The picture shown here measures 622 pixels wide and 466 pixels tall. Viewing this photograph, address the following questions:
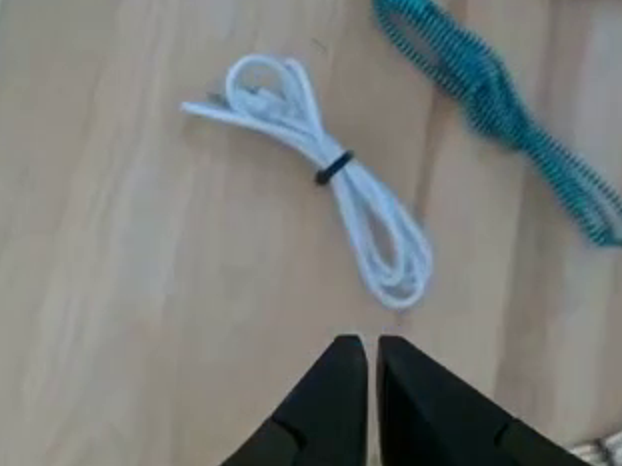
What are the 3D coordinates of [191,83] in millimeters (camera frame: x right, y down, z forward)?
(-51, -64, 277)

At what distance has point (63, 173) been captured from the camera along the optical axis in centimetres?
26.3

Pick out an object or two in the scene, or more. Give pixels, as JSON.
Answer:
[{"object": "white bundled cable", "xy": [357, 197]}]

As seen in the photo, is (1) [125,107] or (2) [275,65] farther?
(1) [125,107]

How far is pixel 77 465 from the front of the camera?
24.6cm

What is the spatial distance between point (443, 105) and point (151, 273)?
0.15m

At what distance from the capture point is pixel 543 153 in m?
0.28

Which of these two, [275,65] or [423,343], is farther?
[423,343]

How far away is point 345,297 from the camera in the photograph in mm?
272

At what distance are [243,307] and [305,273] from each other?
29 millimetres

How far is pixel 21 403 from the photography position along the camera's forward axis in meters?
0.25

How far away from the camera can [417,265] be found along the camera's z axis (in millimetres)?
260

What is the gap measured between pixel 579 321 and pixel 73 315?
0.704 ft

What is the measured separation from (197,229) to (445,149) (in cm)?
11.4

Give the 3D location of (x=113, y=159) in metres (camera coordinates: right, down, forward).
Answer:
(-0.082, -0.030, 0.267)

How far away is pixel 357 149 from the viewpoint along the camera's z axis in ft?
0.93

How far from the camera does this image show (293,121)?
0.850 ft
